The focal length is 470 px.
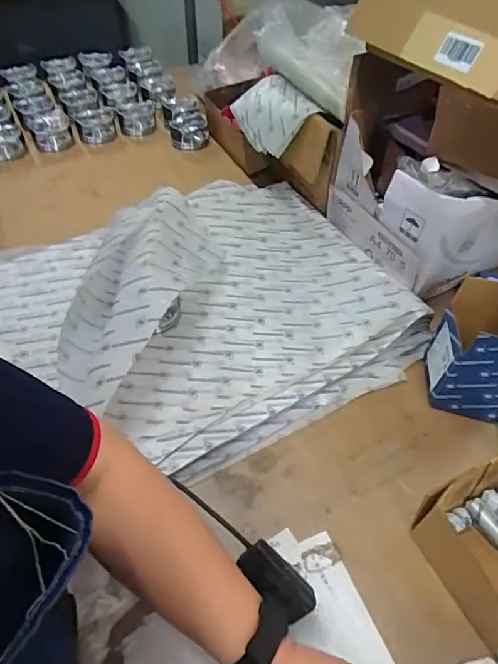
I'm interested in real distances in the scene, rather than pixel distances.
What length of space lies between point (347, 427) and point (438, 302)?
0.298m

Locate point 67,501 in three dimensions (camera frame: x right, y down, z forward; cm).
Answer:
(-10.8, 10.0, 27.9)

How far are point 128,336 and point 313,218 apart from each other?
0.451 meters

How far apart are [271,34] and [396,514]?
0.739 metres

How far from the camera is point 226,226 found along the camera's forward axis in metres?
0.825

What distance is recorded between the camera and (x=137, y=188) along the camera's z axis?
91.6 centimetres

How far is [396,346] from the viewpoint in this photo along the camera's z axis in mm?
678

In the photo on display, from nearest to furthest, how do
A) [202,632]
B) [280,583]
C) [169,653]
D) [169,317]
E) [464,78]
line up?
[202,632] → [280,583] → [169,653] → [464,78] → [169,317]

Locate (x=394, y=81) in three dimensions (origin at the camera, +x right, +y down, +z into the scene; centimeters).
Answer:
(21.7, -37.3, 70.0)

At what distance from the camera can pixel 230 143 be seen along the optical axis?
98.4 centimetres

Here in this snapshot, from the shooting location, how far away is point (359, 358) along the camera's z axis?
66.5cm

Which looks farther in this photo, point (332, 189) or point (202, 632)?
point (332, 189)

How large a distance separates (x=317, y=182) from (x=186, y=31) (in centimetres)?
133.6

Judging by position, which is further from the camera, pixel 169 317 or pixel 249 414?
pixel 169 317

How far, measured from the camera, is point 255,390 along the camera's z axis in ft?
2.010

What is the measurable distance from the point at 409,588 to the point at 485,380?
0.827 feet

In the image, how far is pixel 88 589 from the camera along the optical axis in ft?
1.574

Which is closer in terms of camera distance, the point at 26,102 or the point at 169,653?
the point at 169,653

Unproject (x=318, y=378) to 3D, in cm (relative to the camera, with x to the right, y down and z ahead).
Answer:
(9.4, 6.3, 63.5)

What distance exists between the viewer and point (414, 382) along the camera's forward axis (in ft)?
2.156

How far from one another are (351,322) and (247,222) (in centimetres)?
28.8

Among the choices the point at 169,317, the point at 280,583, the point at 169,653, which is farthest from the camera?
the point at 169,317

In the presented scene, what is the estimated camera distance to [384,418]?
0.625 metres
